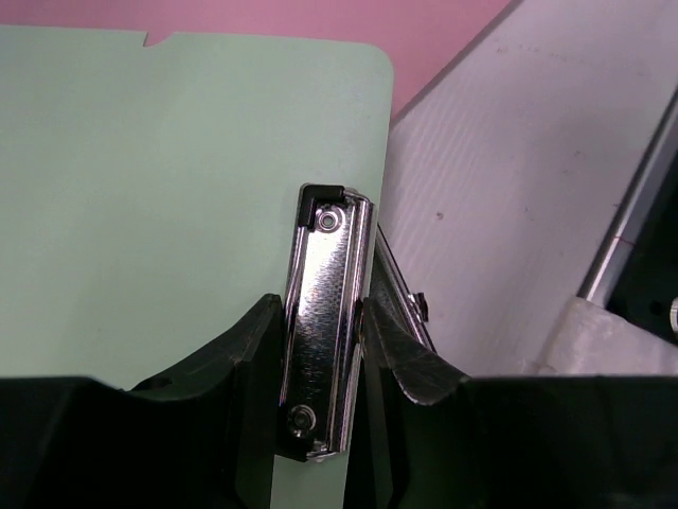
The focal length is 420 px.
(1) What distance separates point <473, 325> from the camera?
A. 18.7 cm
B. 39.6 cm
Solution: A. 18.7 cm
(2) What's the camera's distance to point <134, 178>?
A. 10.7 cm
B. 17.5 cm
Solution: B. 17.5 cm
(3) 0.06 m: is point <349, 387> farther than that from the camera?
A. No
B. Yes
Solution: B. Yes
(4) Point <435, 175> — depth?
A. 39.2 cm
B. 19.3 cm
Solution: B. 19.3 cm
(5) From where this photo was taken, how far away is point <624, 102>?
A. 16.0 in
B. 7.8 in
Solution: B. 7.8 in
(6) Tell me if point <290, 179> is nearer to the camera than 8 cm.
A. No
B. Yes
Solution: A. No
